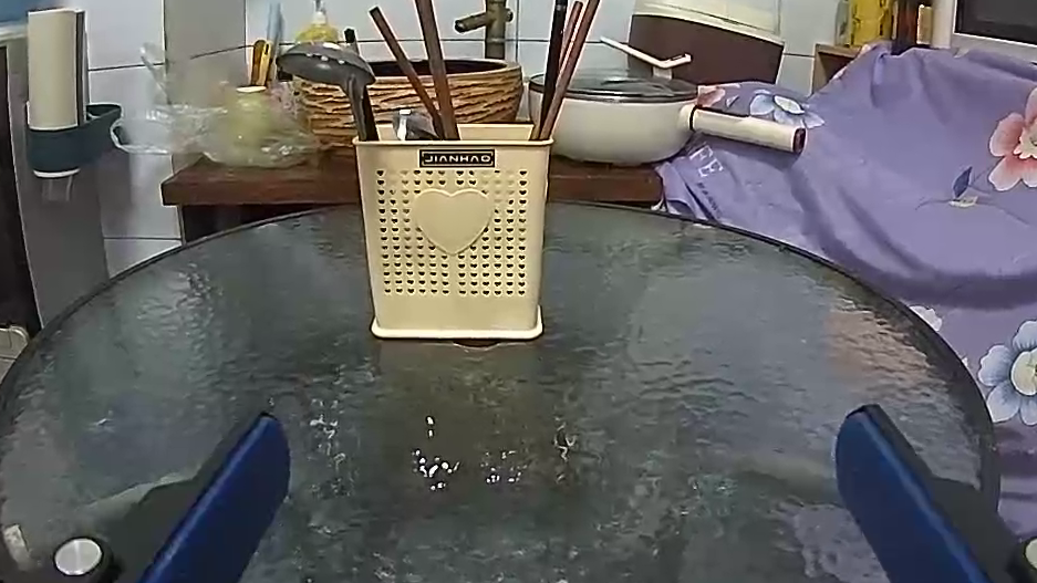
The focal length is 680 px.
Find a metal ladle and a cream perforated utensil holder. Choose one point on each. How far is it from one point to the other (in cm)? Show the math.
Metal ladle: pixel (336, 66), depth ≈ 42.6 cm
Cream perforated utensil holder: pixel (453, 211), depth ≈ 49.5 cm
Gap across the image ≈ 11.8 cm
Depth gap = 49.5 − 42.6 = 6.9 cm
Total distance = √(gap across the image² + depth gap²) = √(11.8² + 6.9²) = 13.7 cm
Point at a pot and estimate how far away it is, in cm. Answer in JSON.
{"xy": [613, 116], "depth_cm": 103.1}
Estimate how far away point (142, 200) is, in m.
1.025
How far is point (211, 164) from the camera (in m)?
1.038
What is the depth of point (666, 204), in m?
1.060
